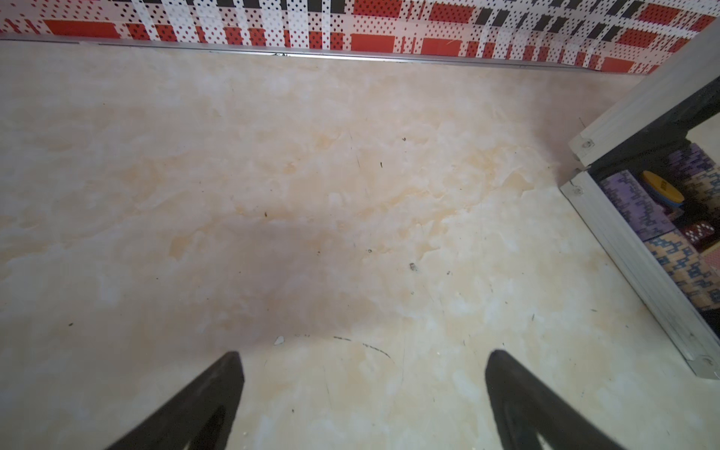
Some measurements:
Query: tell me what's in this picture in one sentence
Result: two dark gripper fingers reach in over a mostly bare, cream and tan marbled surface with small specks of debris, with a red, black and white checked strip along the top and a pale-edged open compartment holding patterned items and a round yellow and blue thing on the right.
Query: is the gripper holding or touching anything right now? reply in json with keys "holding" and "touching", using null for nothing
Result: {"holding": null, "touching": null}
Query: Sideways adjustment for the spot @ (639, 272) (inches)?
Result: right: 11.1
Query: What's the approach distance from the fingertips to the spot @ (639, 272) (inches)? Leave out the unit.
Result: 5.6
